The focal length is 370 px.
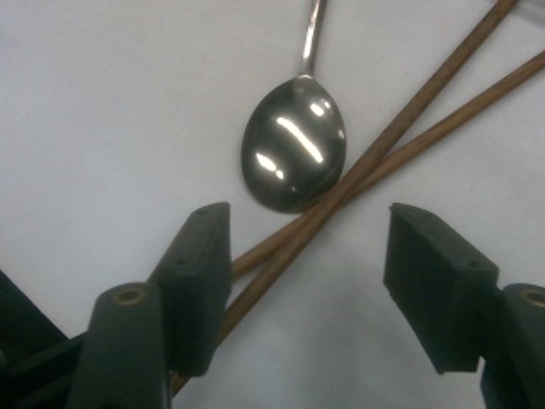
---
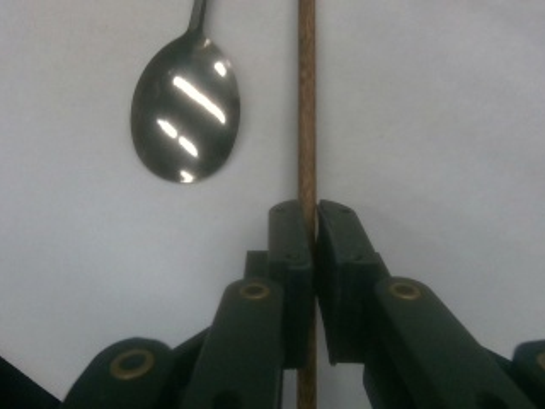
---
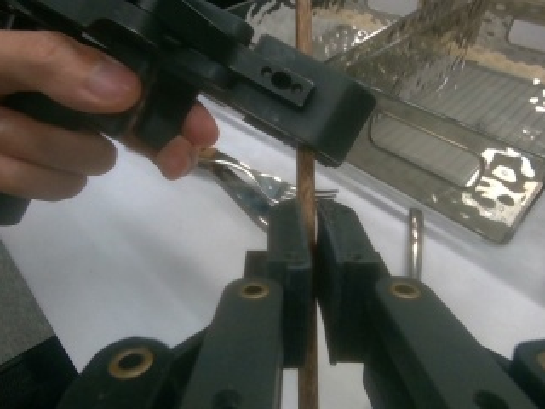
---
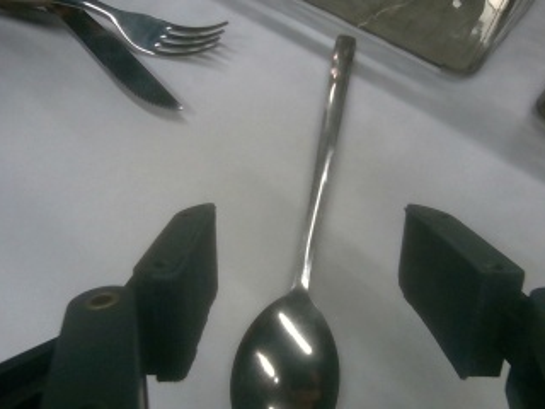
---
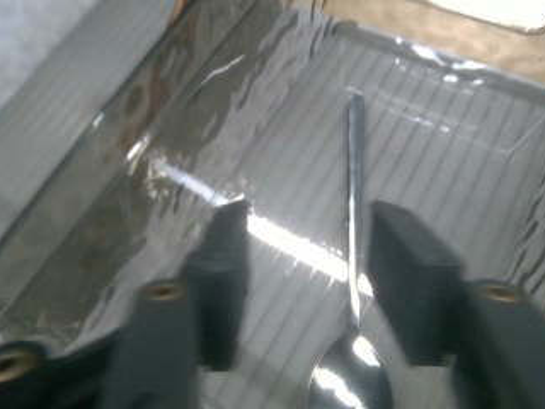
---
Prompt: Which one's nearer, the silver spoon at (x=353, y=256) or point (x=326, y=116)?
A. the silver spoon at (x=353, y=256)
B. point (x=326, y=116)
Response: A

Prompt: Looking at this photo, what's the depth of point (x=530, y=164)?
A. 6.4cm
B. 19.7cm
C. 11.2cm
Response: B

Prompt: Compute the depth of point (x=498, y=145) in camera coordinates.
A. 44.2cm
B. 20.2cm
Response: B

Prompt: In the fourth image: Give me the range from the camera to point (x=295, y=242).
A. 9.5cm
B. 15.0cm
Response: B

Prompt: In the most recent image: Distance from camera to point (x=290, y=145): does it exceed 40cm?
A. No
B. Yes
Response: A

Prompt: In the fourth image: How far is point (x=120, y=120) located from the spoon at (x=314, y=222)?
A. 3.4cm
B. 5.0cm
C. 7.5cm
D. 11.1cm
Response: D

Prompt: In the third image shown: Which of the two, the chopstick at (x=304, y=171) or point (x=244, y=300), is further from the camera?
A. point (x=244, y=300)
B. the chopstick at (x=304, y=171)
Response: B

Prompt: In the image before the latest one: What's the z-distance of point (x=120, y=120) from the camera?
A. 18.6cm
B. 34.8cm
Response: A

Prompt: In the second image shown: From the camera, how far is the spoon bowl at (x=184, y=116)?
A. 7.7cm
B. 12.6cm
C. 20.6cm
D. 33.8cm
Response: B

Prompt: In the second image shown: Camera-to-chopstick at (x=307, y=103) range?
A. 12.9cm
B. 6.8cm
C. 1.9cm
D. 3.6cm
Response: A

